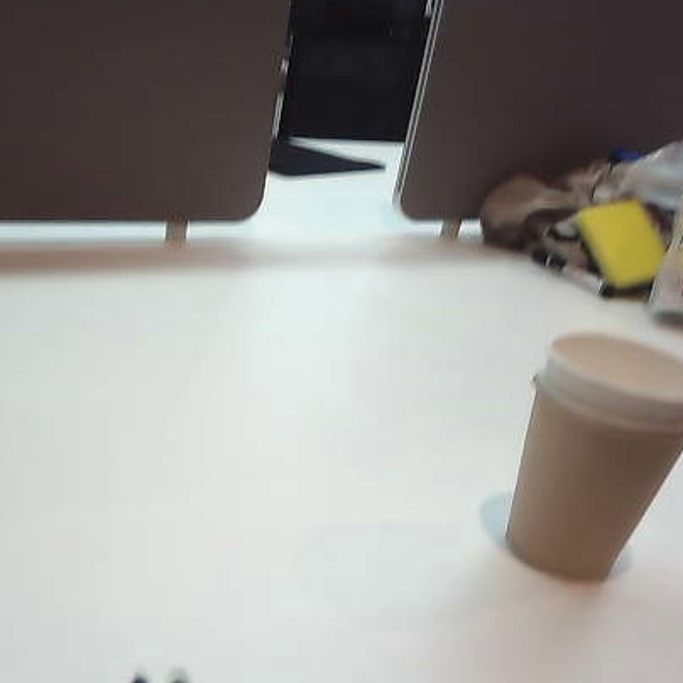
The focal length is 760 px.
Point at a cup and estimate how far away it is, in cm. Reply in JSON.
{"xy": [619, 404], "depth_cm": 33.6}
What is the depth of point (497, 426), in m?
0.536
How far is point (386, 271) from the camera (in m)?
0.849
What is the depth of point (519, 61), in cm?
93.5
